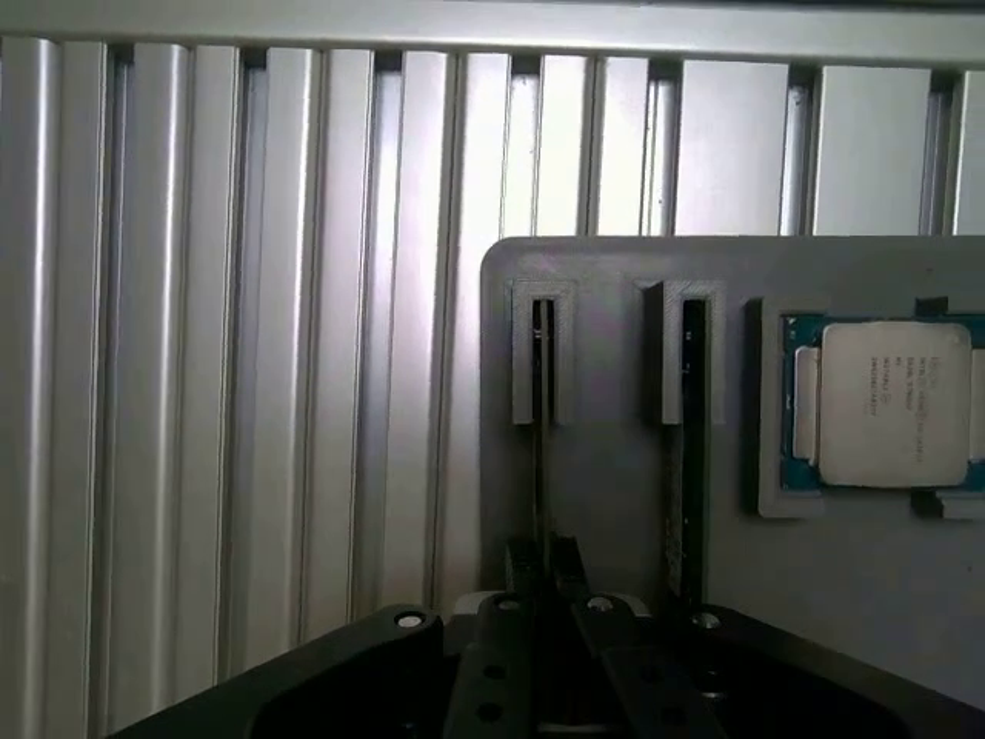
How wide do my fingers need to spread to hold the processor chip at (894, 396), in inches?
1.5 in.
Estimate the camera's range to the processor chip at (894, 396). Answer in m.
0.151 m.
